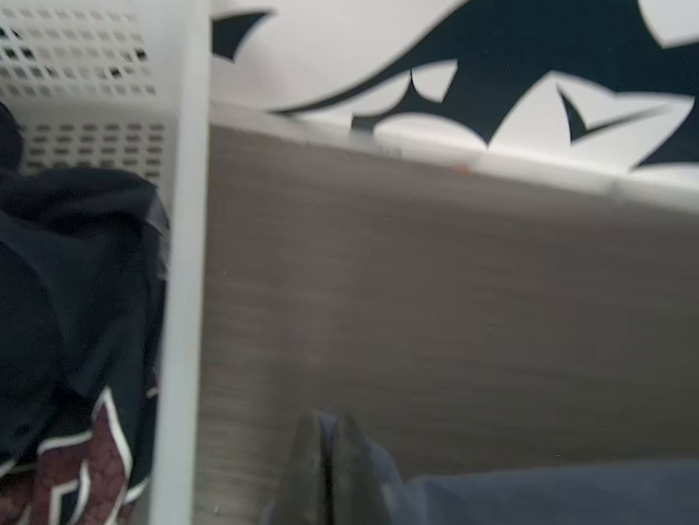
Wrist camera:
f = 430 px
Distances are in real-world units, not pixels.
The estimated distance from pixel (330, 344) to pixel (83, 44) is 253 mm.
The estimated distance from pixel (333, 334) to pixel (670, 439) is 225 mm.
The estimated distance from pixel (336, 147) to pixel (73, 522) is 266 mm.
